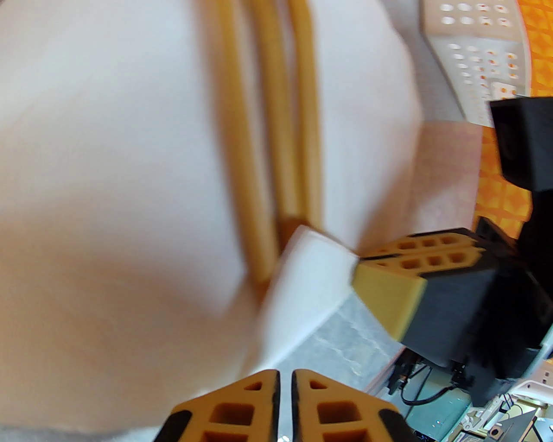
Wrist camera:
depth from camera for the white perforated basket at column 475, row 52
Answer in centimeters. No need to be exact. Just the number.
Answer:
14
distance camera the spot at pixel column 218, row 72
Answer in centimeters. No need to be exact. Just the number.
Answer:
7
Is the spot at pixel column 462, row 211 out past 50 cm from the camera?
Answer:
No
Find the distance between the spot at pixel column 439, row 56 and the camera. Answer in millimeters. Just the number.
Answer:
171
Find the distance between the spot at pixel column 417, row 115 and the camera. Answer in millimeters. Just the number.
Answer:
161
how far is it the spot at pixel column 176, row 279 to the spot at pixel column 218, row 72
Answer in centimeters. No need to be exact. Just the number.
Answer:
6
